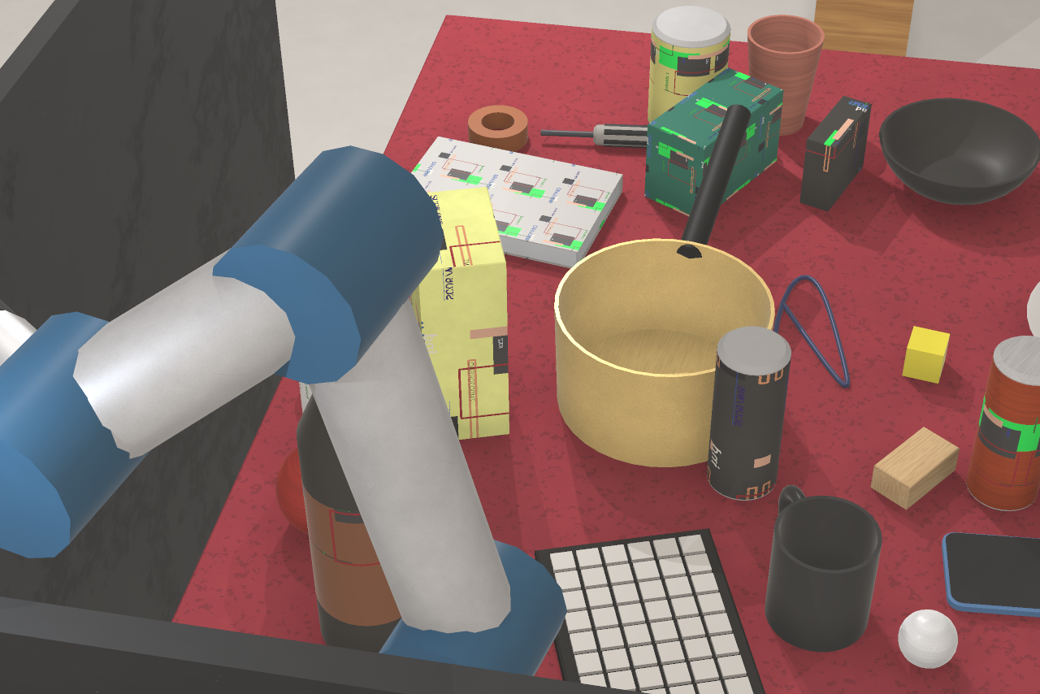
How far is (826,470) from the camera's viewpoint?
1361 millimetres

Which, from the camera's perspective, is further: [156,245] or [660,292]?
[156,245]

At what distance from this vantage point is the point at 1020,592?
1.25 metres

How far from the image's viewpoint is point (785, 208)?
162.3 cm

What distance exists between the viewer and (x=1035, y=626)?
124.0cm

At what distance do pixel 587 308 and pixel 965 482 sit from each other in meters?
0.33

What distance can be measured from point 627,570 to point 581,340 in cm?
25.7

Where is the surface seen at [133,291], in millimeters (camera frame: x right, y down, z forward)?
(-357, -51, 1633)

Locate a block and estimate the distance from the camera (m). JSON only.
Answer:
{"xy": [915, 467], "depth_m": 1.327}

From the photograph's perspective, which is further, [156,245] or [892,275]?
[156,245]

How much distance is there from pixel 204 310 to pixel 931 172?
972 millimetres

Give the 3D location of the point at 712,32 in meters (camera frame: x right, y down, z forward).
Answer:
(0.180, -0.294, 1.650)

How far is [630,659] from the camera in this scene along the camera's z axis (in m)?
1.20

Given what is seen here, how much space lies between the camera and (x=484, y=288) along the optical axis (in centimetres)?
129.6

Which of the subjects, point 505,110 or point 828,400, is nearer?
point 828,400

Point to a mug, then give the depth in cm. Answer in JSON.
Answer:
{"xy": [815, 593], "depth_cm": 118.8}

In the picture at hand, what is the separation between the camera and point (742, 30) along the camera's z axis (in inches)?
131.29

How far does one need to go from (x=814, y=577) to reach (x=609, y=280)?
1.171ft

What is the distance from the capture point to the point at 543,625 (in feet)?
3.39
